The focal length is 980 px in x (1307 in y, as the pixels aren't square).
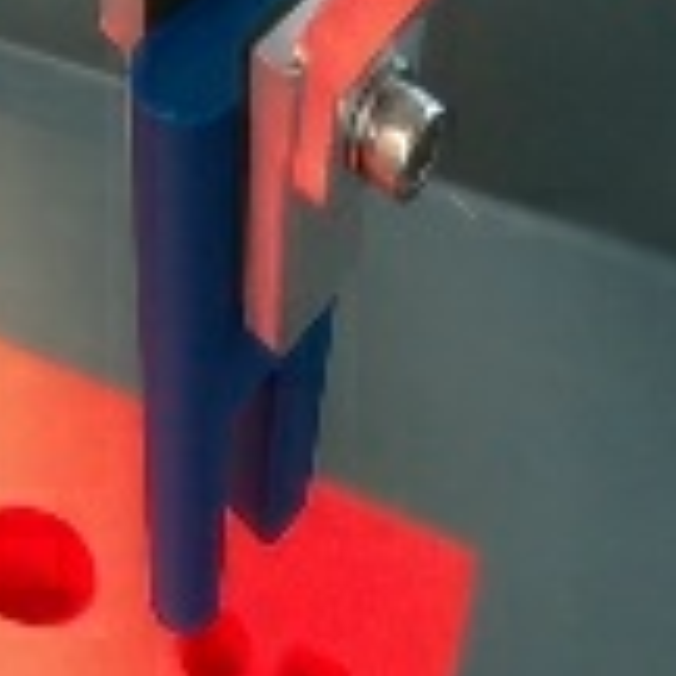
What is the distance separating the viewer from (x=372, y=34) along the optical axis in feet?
0.361

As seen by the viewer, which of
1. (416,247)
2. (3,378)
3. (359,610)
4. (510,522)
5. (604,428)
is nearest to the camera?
(359,610)

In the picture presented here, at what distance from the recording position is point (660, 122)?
382mm

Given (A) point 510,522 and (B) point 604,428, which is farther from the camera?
(B) point 604,428

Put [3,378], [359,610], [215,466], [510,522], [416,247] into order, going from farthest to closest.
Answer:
[416,247], [510,522], [3,378], [359,610], [215,466]

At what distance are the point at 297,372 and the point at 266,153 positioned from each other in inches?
2.46

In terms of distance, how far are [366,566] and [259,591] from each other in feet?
0.096

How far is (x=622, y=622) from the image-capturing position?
0.318m

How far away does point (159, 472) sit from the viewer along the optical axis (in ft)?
0.546

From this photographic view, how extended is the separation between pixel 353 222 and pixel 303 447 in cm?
6.1

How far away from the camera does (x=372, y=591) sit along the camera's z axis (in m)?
0.256

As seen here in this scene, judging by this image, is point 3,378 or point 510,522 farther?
point 510,522

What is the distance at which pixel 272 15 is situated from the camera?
13.1 cm

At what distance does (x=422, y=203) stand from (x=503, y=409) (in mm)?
82

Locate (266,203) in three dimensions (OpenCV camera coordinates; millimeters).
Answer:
(-10, -13, 129)

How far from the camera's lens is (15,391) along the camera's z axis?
10.84 inches

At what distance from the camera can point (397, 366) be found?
36.3cm

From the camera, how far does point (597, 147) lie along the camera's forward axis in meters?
0.392

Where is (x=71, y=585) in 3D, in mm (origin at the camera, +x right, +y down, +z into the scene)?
(-74, 52, 264)

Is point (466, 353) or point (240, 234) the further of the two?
point (466, 353)

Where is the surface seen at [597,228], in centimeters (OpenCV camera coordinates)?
(10.0, -3.1, 40.5)

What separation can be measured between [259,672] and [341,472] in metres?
0.102
